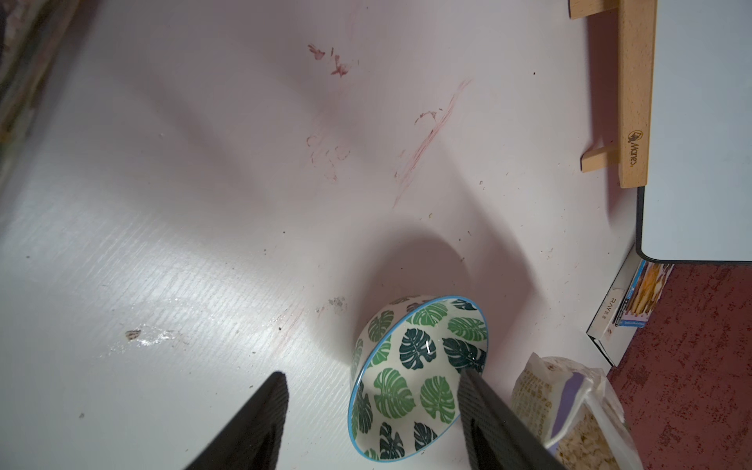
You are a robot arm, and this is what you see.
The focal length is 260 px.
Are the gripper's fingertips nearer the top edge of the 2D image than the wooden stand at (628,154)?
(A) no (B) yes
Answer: A
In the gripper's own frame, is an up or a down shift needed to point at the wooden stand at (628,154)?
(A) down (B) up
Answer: B
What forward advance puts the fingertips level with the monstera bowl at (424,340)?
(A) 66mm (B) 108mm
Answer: B
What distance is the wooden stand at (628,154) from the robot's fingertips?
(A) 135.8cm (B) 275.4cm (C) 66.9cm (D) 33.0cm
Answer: D
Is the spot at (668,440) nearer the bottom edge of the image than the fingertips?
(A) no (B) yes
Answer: B
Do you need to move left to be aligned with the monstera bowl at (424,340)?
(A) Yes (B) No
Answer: B
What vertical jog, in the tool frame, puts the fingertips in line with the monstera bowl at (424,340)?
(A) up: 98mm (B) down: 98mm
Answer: B
